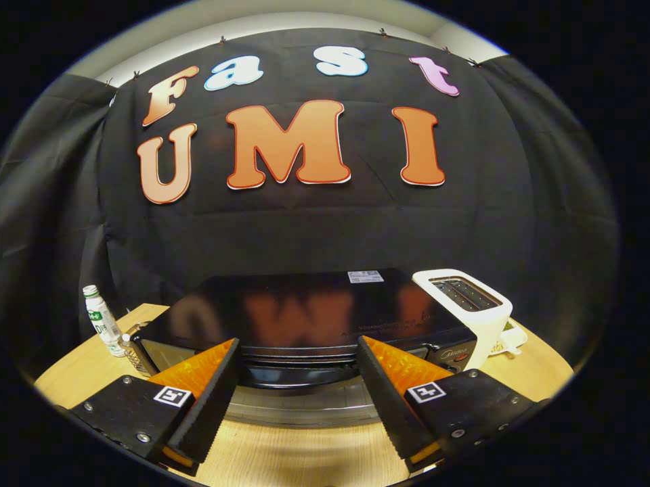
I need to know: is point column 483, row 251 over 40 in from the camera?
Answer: Nope.
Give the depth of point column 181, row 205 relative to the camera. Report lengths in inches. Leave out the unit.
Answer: 21.6
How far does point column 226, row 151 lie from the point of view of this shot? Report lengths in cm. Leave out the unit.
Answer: 52.4
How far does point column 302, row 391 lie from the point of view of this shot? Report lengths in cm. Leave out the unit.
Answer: 11.5
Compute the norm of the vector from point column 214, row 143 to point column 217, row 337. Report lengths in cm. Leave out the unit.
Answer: 60.3
